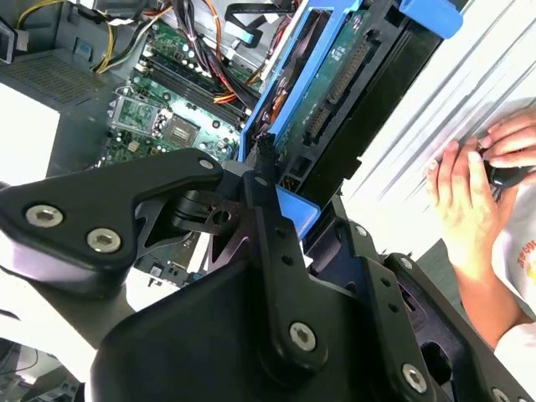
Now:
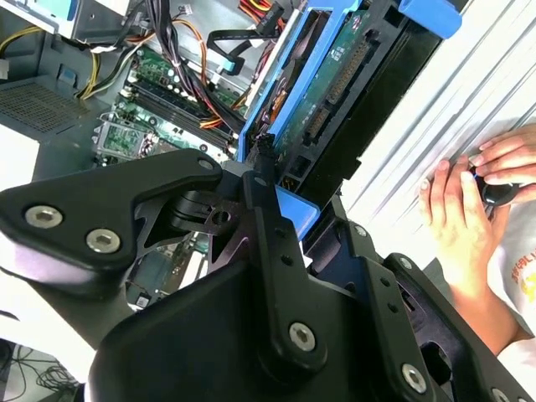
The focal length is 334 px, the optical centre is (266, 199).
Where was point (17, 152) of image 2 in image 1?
[39, 122]
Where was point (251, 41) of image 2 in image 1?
[266, 16]
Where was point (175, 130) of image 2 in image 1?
[188, 106]
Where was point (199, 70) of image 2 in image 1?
[214, 46]
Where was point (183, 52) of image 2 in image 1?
[198, 27]
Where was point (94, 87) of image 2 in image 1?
[110, 61]
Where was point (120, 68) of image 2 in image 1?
[135, 42]
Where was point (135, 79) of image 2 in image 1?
[150, 53]
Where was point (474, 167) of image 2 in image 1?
[483, 150]
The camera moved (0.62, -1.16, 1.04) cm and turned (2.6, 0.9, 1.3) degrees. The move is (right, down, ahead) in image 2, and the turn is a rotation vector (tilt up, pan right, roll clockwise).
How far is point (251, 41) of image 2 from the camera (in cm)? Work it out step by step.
Same point in image 1: (266, 16)
Lens distortion: small
With the camera's turn undone = (266, 16) rotated by (-2.6, -0.9, -1.3) degrees = (257, 35)
Disparity in x = 257 - 251 = 6 px, too small to triangulate
Depth by eye ≈ 35.9 cm
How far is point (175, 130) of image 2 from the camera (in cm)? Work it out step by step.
Same point in image 1: (188, 106)
Lens distortion: small
With the camera's turn undone = (188, 106) rotated by (-2.6, -0.9, -1.3) degrees = (181, 124)
Disparity in x = 181 - 175 = 6 px, too small to triangulate
Depth by eye ≈ 43.9 cm
